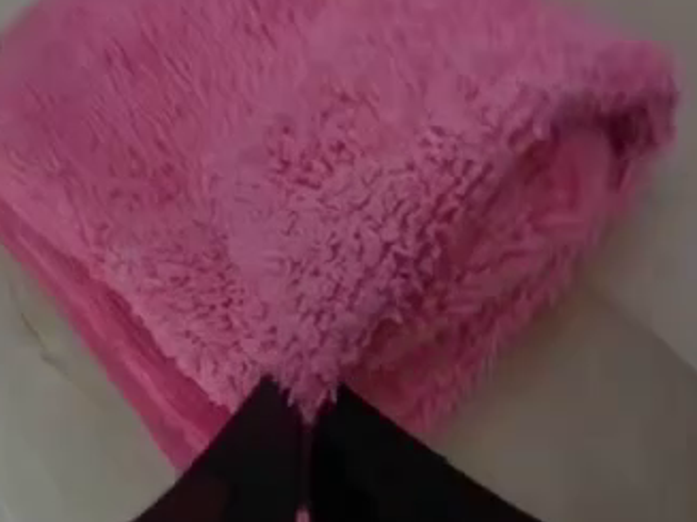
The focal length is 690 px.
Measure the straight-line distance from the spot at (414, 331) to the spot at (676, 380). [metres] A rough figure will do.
0.04 metres
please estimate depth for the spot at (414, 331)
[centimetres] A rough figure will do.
11 centimetres
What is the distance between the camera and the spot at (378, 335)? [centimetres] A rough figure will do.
10 centimetres
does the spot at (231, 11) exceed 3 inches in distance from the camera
Yep
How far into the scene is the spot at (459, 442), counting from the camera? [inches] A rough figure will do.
5 inches
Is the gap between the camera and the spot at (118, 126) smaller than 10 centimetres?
Nope
